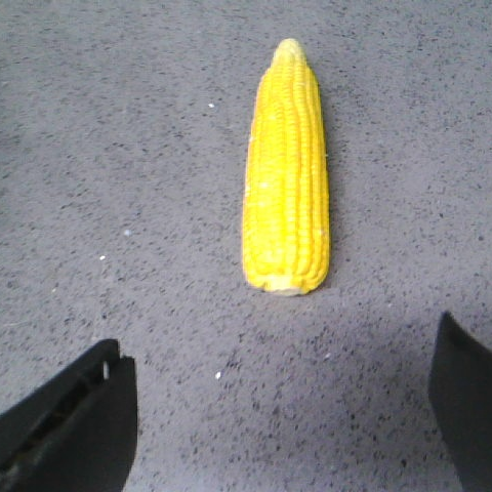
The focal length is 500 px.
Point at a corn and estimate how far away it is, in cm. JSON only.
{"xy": [286, 240], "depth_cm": 27.5}
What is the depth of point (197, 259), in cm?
32.1
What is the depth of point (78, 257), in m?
0.32
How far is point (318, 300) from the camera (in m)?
0.31
